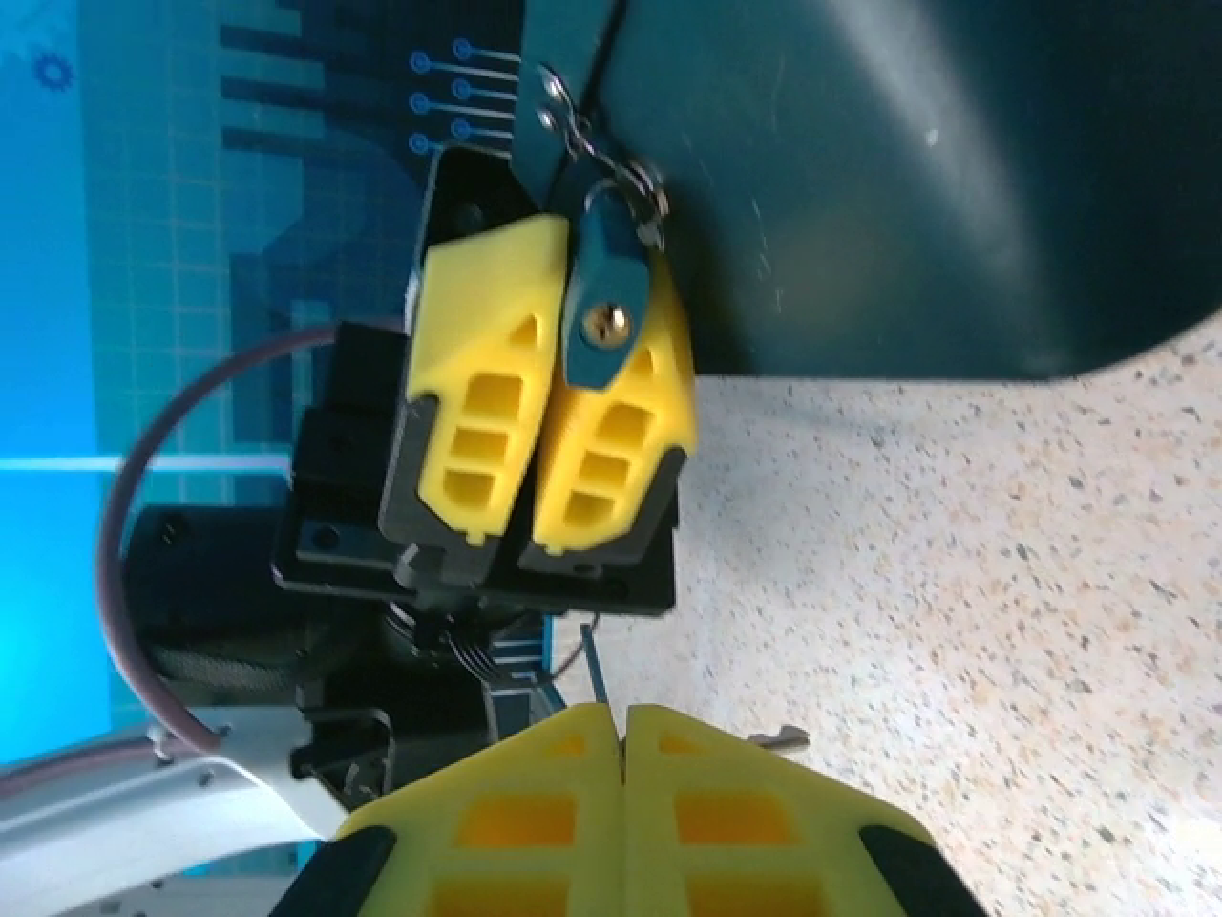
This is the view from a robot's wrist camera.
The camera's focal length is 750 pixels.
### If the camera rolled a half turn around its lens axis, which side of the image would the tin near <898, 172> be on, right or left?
left

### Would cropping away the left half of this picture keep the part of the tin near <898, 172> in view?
yes

